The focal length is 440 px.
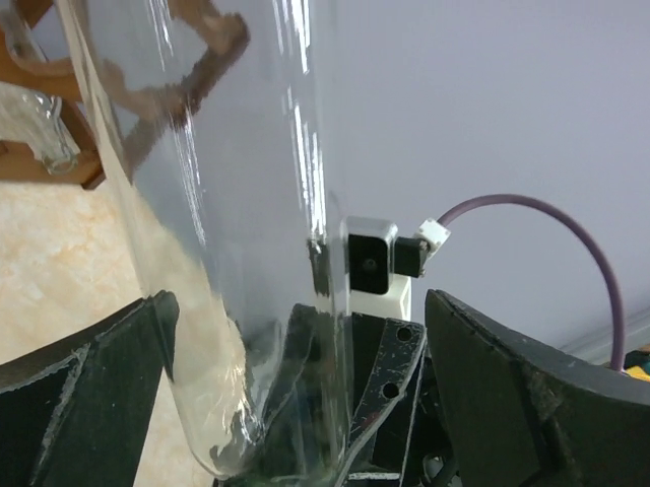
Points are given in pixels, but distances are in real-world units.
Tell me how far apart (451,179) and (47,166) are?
1.604 feet

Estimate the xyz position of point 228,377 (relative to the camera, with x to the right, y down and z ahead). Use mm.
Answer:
(-29, 40, 129)

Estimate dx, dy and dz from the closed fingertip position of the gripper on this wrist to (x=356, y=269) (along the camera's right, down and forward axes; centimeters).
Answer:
(2.9, -0.4, 12.0)

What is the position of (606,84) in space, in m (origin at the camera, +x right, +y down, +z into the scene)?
(0.346, -0.196, 0.558)

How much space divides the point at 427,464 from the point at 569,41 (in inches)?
20.04

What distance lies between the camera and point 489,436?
10.2 centimetres

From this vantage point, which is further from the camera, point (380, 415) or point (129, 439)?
point (380, 415)

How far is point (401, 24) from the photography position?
0.540 m

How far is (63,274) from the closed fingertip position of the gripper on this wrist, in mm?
345

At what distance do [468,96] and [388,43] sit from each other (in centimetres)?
12.3

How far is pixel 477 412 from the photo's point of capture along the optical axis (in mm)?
108

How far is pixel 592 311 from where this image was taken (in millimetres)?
671

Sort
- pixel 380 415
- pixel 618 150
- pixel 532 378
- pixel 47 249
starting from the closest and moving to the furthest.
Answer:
pixel 532 378
pixel 380 415
pixel 47 249
pixel 618 150

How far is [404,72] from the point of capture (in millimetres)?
561

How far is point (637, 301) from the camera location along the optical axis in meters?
0.662

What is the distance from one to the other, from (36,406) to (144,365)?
0.167 ft

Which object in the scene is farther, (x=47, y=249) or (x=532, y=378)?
(x=47, y=249)

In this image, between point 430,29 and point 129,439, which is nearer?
point 129,439

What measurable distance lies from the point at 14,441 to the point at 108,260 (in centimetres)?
43.6

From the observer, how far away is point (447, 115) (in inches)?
22.80

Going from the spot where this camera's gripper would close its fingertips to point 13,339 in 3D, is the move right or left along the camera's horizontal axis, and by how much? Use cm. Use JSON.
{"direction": "left", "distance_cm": 23.3}

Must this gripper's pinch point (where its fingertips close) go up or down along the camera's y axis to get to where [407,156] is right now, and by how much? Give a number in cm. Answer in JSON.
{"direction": "up", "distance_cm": 13.7}

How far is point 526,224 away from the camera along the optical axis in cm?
63.2

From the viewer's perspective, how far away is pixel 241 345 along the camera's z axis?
0.125m

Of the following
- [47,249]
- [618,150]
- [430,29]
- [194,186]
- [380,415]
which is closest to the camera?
[194,186]

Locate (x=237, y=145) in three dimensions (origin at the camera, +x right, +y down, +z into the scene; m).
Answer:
(-0.021, -0.023, 0.103)

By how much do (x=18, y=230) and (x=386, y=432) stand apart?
14.42 inches
